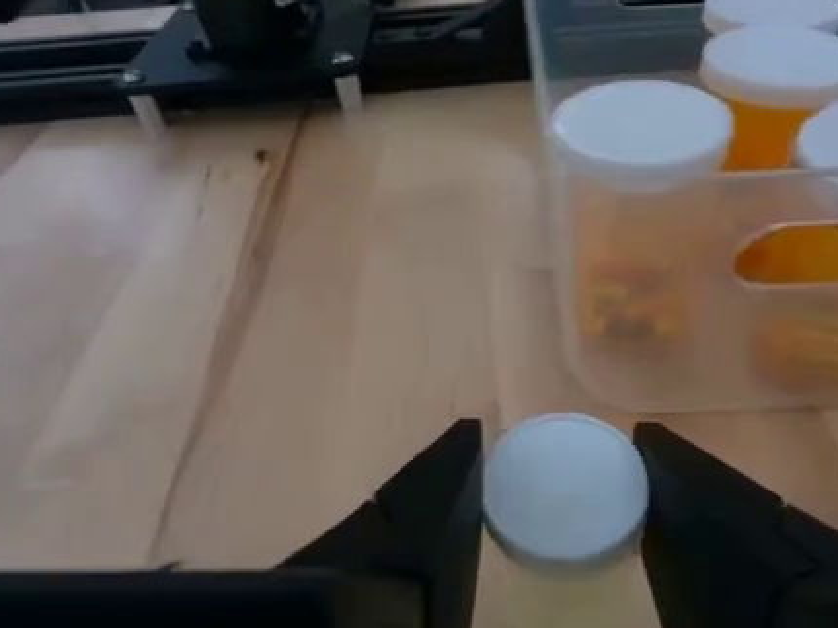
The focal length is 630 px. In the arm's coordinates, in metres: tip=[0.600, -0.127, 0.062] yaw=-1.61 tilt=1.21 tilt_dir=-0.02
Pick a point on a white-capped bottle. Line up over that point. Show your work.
White-capped bottle: pixel (564, 515)
Where the gripper would land: (569, 459)
Gap right in the image: about -0.002 m
Gap up in the image: about -0.015 m
Image right, in the arm's axes = (cos(yaw), sin(yaw)) = (cos(-1.61), sin(-1.61)) = (-0.039, -0.999)
Image up, in the arm's axes = (-sin(yaw), cos(yaw)) = (0.999, -0.039)
Move = gap right * image right + gap up * image up = -0.002 * (-0.039, -0.999) + (-0.015) * (0.999, -0.039) = (-0.015, 0.003) m
Goal = tip + move = (0.600, -0.127) + (-0.015, 0.003) = (0.585, -0.124) m
Length of the move = sqrt((-0.015)^2 + 0.003^2) = 0.015 m
Lined up to begin with (within 0.02 m)? 0.015 < 0.02, so yes
